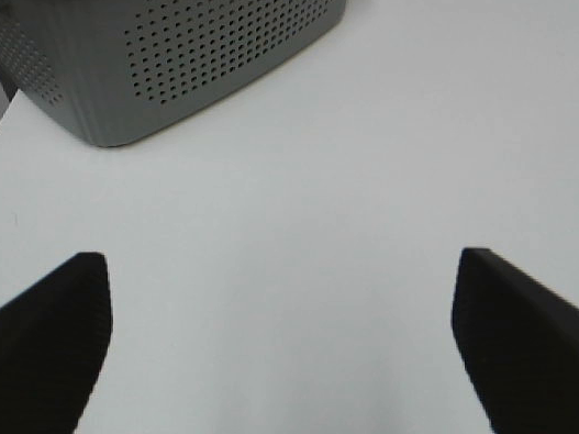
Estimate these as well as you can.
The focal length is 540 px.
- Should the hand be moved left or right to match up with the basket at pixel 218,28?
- Should be left.
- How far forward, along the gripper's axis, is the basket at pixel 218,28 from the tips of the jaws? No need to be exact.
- About 0.35 m.
